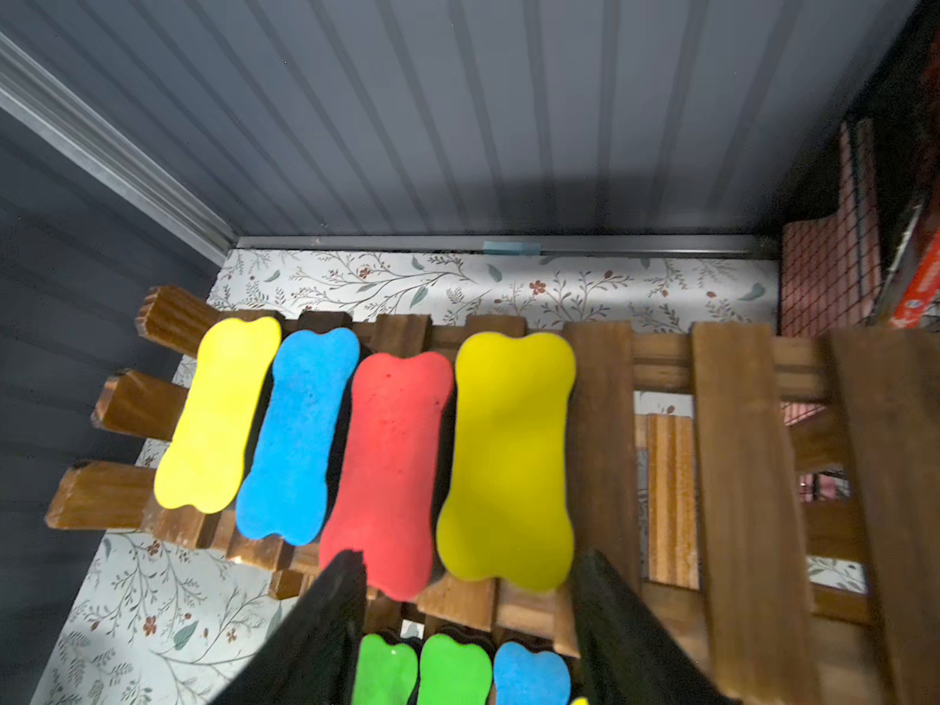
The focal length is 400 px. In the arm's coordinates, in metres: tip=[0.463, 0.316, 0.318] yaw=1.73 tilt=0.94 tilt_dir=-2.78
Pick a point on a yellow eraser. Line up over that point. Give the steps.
Yellow eraser: at (506, 456)
Spot straight below the gripper: (488, 568)
Offset right in the image ≈ 0.005 m
Offset up in the image ≈ 0.027 m
Image right, in the arm's axes = (cos(yaw), sin(yaw)) = (cos(1.73), sin(1.73)) = (-0.159, 0.987)
Image up, in the arm's axes = (-sin(yaw), cos(yaw)) = (-0.987, -0.159)
Move = offset right * image right + offset up * image up = 0.005 * (-0.159, 0.987) + 0.027 * (-0.987, -0.159) = (-0.027, 0.001) m
Goal = tip + move = (0.463, 0.316) + (-0.027, 0.001) = (0.436, 0.317) m
Length of the move = sqrt((-0.027)^2 + 0.001^2) = 0.027 m
Lined up already (within 0.02 m)? 0.027 >= 0.02, so no
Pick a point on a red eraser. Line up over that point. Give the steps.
Red eraser: at (391, 471)
Spot straight below the gripper: (488, 568)
Offset right in the image ≈ -0.031 m
Offset up in the image ≈ 0.025 m
Image right, in the arm's axes = (cos(yaw), sin(yaw)) = (cos(1.73), sin(1.73)) = (-0.159, 0.987)
Image up, in the arm's axes = (-sin(yaw), cos(yaw)) = (-0.987, -0.159)
Move = offset right * image right + offset up * image up = -0.031 * (-0.159, 0.987) + 0.025 * (-0.987, -0.159) = (-0.020, -0.035) m
Goal = tip + move = (0.463, 0.316) + (-0.020, -0.035) = (0.443, 0.281) m
Length of the move = sqrt((-0.020)^2 + (-0.035)^2) = 0.040 m
Lined up already (within 0.02 m)? 0.040 >= 0.02, so no
